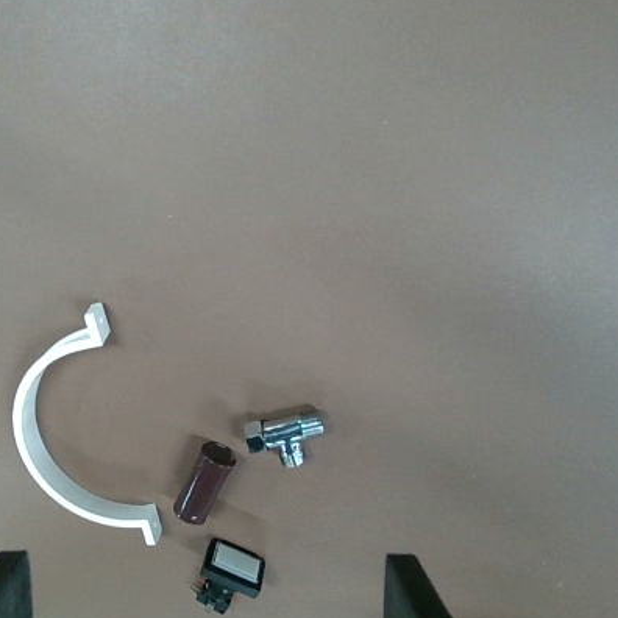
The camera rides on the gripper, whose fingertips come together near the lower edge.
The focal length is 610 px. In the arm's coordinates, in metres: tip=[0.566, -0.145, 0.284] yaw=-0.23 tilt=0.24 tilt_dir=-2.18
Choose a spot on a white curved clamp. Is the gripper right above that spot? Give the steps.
White curved clamp: pixel (55, 481)
Where the gripper would land: (266, 321)
Gap right in the image ≈ -0.172 m
Gap up in the image ≈ -0.132 m
Image right, in the arm's axes = (cos(yaw), sin(yaw)) = (cos(-0.23), sin(-0.23)) = (0.974, -0.228)
Image up, in the arm's axes = (-sin(yaw), cos(yaw)) = (0.228, 0.974)
Move = gap right * image right + gap up * image up = -0.172 * (0.974, -0.228) + (-0.132) * (0.228, 0.974) = (-0.198, -0.089) m
Goal = tip + move = (0.566, -0.145) + (-0.198, -0.089) = (0.368, -0.234) m
Length of the move = sqrt((-0.198)^2 + (-0.089)^2) = 0.217 m
Lined up (within 0.02 m)? 0.217 >= 0.02, so no
